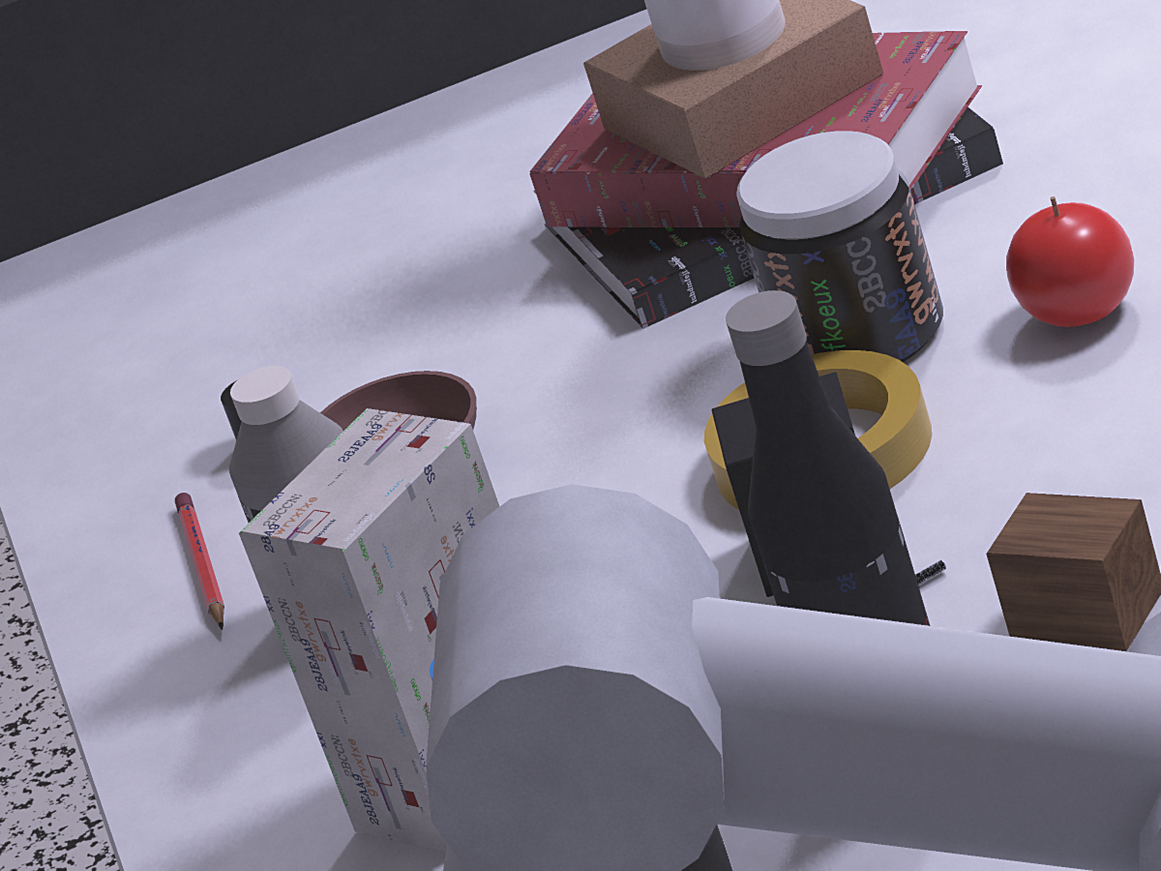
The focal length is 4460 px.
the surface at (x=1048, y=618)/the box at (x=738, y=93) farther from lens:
the box at (x=738, y=93)
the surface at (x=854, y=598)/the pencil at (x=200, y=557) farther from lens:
the pencil at (x=200, y=557)
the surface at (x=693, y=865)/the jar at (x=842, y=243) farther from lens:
the jar at (x=842, y=243)
